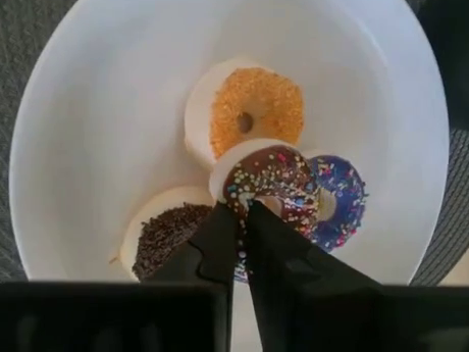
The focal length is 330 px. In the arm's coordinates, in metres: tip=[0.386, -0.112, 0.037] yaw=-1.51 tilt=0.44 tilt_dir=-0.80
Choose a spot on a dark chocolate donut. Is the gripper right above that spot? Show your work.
Dark chocolate donut: at (165, 235)
Where the gripper would land: (196, 202)
Offset right in the image ≈ -0.019 m
Offset up in the image ≈ -0.008 m
Image right, in the arm's axes = (cos(yaw), sin(yaw)) = (cos(-1.51), sin(-1.51)) = (0.061, -0.998)
Image up, in the arm's axes = (-sin(yaw), cos(yaw)) = (0.998, 0.061)
Move = offset right × image right + offset up × image up = -0.019 × (0.061, -0.998) + (-0.008) × (0.998, 0.061) = (-0.009, 0.018) m
Goal = tip + move = (0.386, -0.112) + (-0.009, 0.018) = (0.377, -0.094) m
Length of the move = √((-0.009)² + 0.018²) = 0.02012 m
Lined up (within 0.02 m)? 0.02012 ≥ 0.02, so no
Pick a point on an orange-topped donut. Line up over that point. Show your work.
Orange-topped donut: at (255, 111)
Where the gripper would land: (196, 202)
Offset right in the image ≈ 0.016 m
Offset up in the image ≈ 0.038 m
Image right, in the arm's axes = (cos(yaw), sin(yaw)) = (cos(-1.51), sin(-1.51)) = (0.061, -0.998)
Image up, in the arm's axes = (-sin(yaw), cos(yaw)) = (0.998, 0.061)
Move = offset right × image right + offset up × image up = 0.016 × (0.061, -0.998) + 0.038 × (0.998, 0.061) = (0.039, -0.014) m
Goal = tip + move = (0.386, -0.112) + (0.039, -0.014) = (0.425, -0.126) m
Length of the move = √(0.039² + (-0.014)²) = 0.041 m
Lined up before the move (within 0.02 m)? 0.041 ≥ 0.02, so no
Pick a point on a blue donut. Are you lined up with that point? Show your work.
Blue donut: at (339, 201)
Where the gripper would land: (196, 202)
Offset right in the image ≈ 0.061 m
Offset up in the image ≈ 0.000 m
Image right, in the arm's axes = (cos(yaw), sin(yaw)) = (cos(-1.51), sin(-1.51)) = (0.061, -0.998)
Image up, in the arm's axes = (-sin(yaw), cos(yaw)) = (0.998, 0.061)
Move = offset right × image right + offset up × image up = 0.061 × (0.061, -0.998) + 0.000 × (0.998, 0.061) = (0.004, -0.061) m
Goal = tip + move = (0.386, -0.112) + (0.004, -0.061) = (0.390, -0.173) m
Length of the move = √(0.004² + (-0.061)²) = 0.061 m
Lined up (within 0.02 m)? 0.061 ≥ 0.02, so no
